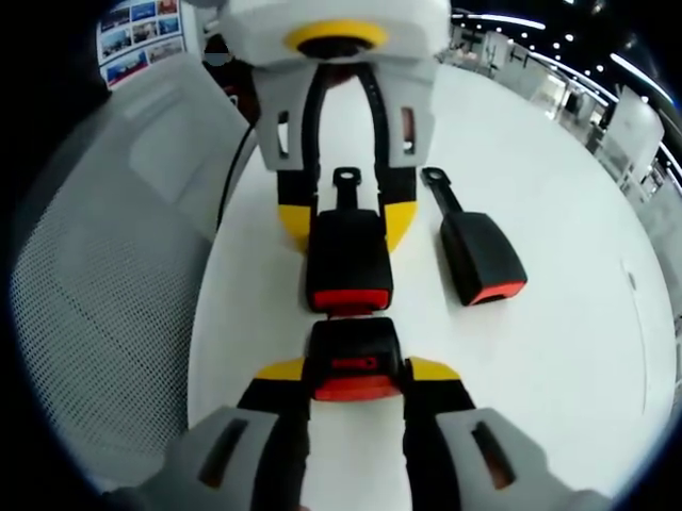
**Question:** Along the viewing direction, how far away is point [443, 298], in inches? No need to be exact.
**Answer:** About 6 inches.

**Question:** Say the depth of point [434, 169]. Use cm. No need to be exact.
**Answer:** Approximately 22 centimetres.

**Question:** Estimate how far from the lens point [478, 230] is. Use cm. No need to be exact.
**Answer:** 15 centimetres from the camera.

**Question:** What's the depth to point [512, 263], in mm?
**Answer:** It's about 128 millimetres away.

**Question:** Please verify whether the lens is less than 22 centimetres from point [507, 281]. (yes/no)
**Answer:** yes

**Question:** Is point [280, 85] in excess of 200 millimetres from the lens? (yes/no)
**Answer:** no

